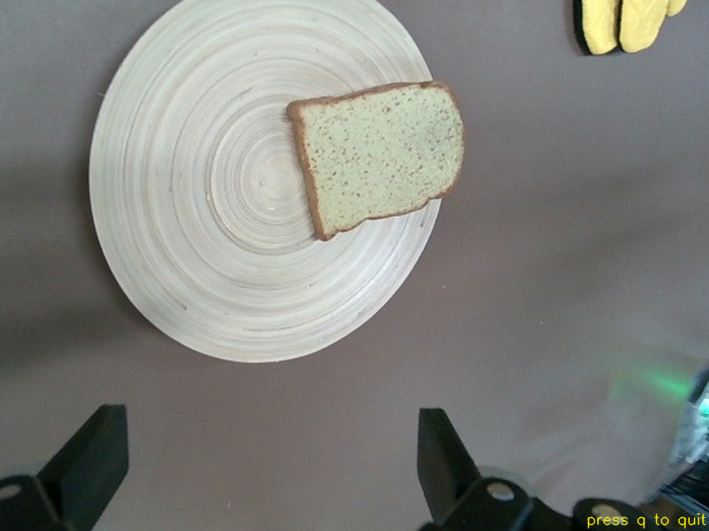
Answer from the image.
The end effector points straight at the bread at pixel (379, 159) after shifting 7.2 centimetres to the right and 9.9 centimetres up.
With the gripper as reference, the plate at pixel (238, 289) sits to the left.
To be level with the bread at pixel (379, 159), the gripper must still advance 25.7 centimetres.
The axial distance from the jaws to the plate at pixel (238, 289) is 23.5 centimetres.
